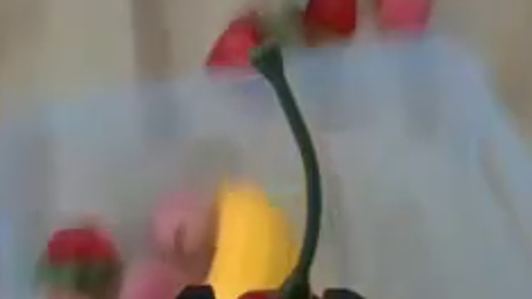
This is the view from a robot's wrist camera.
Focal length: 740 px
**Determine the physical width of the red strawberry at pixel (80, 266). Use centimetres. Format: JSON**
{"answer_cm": 3.2}

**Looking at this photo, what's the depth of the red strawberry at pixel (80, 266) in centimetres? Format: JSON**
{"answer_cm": 29.4}

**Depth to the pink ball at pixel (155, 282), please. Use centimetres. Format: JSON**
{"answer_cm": 29.5}

